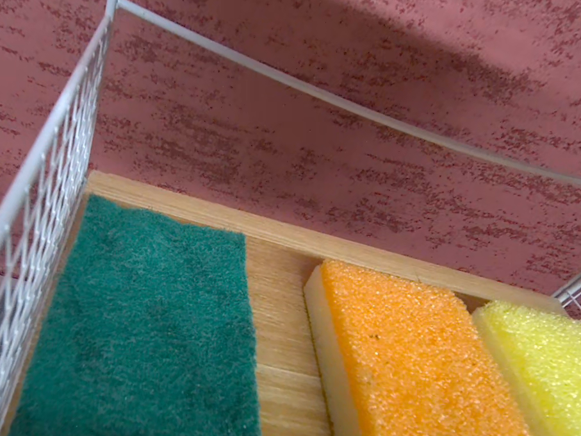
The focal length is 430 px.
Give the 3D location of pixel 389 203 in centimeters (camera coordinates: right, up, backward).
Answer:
(8.8, 1.0, -46.2)

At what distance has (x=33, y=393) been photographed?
0.317 ft

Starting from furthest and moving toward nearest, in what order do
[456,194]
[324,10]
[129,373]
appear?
[456,194] → [324,10] → [129,373]

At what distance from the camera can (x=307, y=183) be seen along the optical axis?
430 millimetres

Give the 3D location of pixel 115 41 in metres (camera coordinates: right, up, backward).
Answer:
(-0.132, 0.125, -0.322)

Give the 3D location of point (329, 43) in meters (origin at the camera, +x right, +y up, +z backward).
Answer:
(0.023, 0.119, -0.359)

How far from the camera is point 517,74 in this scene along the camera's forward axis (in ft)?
1.338

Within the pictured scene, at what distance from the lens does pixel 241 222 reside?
0.234m

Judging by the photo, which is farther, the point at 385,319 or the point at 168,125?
the point at 168,125

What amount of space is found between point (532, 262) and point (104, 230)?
0.509 metres

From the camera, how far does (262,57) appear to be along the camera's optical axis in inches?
13.92

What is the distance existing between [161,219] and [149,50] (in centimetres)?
20.2

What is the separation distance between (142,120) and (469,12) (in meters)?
0.250

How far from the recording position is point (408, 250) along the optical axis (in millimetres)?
505

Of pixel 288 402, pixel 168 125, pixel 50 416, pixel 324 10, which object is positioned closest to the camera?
pixel 50 416

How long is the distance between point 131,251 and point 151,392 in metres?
0.057

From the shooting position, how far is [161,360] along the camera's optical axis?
0.123 meters

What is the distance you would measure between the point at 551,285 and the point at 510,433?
1.503 feet

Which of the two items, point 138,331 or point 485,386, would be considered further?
point 485,386

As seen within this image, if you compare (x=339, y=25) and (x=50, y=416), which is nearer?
(x=50, y=416)

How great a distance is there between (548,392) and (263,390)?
0.388 ft

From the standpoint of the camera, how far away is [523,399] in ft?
0.655

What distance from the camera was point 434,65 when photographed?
388mm
